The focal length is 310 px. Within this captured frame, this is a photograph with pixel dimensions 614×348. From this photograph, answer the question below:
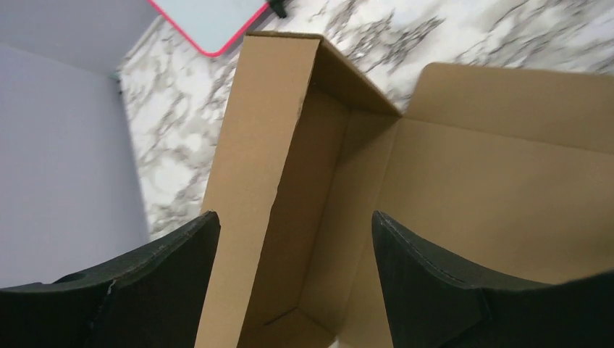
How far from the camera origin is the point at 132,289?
0.074m

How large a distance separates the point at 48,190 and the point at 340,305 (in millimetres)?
505

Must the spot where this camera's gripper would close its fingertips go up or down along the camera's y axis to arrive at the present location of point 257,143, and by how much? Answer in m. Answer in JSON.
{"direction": "up", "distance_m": 0.040}

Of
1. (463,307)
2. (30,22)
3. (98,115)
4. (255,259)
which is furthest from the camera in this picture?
(98,115)

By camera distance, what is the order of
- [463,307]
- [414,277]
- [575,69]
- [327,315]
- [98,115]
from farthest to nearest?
[98,115] → [327,315] → [575,69] → [414,277] → [463,307]

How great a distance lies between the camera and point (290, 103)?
7.14 inches

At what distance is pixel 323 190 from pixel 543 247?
0.209 metres

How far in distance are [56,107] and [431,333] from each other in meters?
0.730

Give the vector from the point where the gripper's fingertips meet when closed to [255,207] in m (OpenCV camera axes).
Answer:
(-0.026, -0.001, 0.040)

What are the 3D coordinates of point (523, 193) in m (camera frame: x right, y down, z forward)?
(0.184, 0.013, 0.268)

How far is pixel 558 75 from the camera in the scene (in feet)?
0.853

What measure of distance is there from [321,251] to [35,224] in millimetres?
447

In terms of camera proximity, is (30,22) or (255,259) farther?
(30,22)

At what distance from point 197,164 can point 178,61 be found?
19.4cm

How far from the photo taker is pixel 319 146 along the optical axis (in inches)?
12.71

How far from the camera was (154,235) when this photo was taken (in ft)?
1.801

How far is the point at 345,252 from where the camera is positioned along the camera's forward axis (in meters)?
0.352

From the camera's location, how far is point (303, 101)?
0.583 ft

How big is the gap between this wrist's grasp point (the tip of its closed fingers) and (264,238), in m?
0.044

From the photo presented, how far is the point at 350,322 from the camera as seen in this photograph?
13.59 inches

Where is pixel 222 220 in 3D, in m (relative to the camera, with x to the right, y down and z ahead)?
(-0.056, 0.027, 0.202)

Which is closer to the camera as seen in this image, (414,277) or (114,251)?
(414,277)

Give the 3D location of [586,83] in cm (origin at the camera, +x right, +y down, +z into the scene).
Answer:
(22.3, -7.6, 25.1)

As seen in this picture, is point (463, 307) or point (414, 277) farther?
point (414, 277)

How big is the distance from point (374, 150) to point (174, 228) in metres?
0.364

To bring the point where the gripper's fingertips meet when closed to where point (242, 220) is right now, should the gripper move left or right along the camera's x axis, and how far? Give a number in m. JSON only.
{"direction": "left", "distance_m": 0.034}

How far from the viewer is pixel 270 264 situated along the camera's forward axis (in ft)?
0.998
